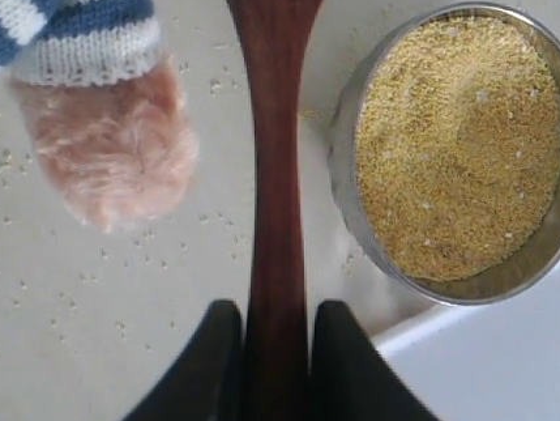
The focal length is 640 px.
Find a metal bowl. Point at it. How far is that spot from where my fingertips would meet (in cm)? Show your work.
Where the fingertips would meet: at (277, 348), depth ≈ 12.0 cm
Metal bowl: at (525, 268), depth ≈ 31.8 cm
Ahead = object depth - fingertip depth = 31.8 - 12.0 = 19.8 cm
Right of the fingertips ≈ 12.1 cm
Down from the fingertips ≈ 1.3 cm
Distance = sqrt(ahead^2 + right^2 + down^2) = sqrt(19.8^2 + 12.1^2 + 1.3^2) = 23.2 cm
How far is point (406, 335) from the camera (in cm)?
35.9
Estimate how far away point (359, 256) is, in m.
0.353
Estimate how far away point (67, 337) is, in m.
0.299
